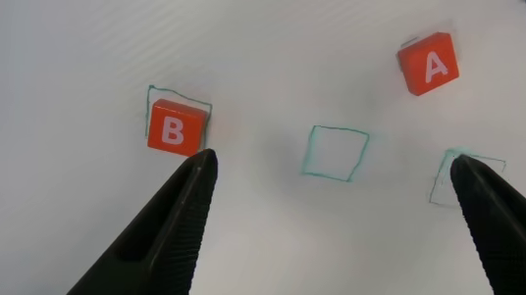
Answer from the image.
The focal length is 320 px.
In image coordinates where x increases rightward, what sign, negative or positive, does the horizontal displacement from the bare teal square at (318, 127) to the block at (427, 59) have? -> Positive
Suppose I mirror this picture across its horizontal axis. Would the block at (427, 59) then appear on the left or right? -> Right
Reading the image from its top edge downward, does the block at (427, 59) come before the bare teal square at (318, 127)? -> Yes
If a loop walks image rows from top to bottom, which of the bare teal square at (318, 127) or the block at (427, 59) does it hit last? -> The bare teal square
